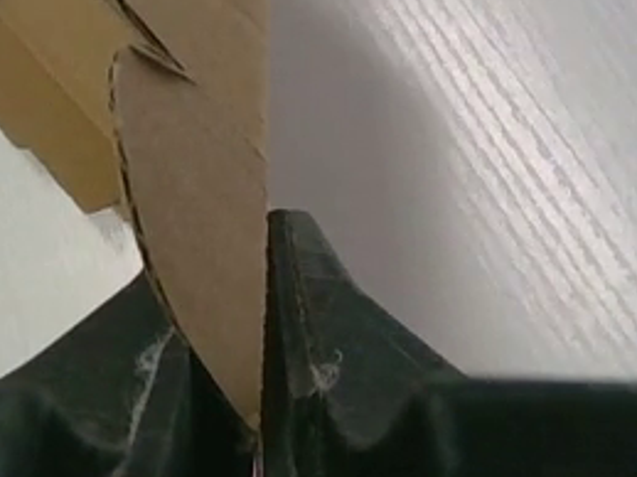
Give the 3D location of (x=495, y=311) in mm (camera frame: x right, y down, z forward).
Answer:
(56, 22, 318)

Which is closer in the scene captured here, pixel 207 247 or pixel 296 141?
pixel 207 247

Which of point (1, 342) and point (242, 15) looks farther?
point (1, 342)

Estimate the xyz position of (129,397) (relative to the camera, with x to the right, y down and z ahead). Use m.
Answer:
(-0.015, 0.012, 0.078)

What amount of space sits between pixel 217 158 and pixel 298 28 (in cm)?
26.0

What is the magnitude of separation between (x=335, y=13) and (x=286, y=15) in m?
0.02

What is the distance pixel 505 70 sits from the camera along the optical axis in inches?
13.05

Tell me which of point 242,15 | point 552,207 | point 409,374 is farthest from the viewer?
point 552,207

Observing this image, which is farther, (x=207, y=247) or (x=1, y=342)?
(x=1, y=342)

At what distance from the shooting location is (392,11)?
34.5 centimetres

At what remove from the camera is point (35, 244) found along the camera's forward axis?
36.4 cm

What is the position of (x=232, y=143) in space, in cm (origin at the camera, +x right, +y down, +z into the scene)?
(-0.9, -1.0, 10.4)

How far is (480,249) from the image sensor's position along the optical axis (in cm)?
32.3

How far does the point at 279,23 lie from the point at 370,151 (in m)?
0.06

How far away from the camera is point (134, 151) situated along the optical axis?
9.8cm

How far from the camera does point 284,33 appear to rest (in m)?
0.35

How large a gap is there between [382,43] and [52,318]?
0.16 meters

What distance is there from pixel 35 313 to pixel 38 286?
0.033ft

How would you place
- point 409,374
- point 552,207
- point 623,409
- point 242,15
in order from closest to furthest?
point 623,409 < point 409,374 < point 242,15 < point 552,207

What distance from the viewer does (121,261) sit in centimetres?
35.3

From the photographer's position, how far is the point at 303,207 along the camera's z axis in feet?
1.12

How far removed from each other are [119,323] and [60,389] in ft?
0.06

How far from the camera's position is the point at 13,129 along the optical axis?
36.9 centimetres
